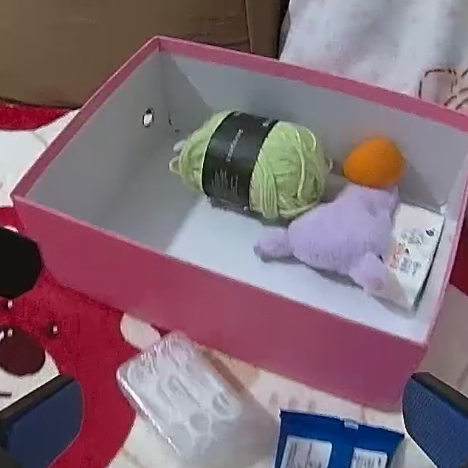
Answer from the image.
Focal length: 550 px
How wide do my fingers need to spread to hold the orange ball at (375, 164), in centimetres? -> I'd put it at 5.0 centimetres.
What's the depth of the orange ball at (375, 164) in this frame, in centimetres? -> Somewhere near 42.9 centimetres.
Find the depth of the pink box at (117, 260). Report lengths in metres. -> Estimated at 0.349 metres.
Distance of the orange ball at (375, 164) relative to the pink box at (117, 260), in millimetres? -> I get 218 millimetres.
